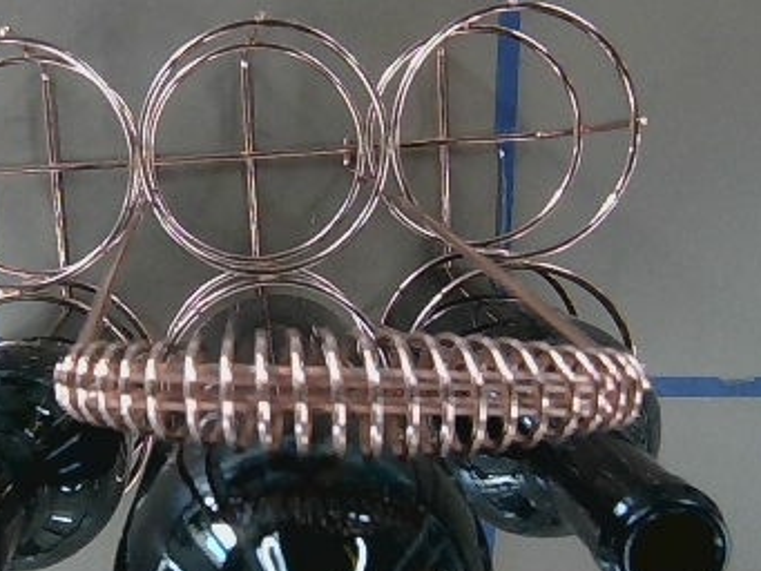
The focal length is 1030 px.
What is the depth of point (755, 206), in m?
0.475
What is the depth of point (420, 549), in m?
0.187
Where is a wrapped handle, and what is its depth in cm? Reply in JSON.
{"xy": [347, 389], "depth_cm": 15.6}
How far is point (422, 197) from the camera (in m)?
0.470
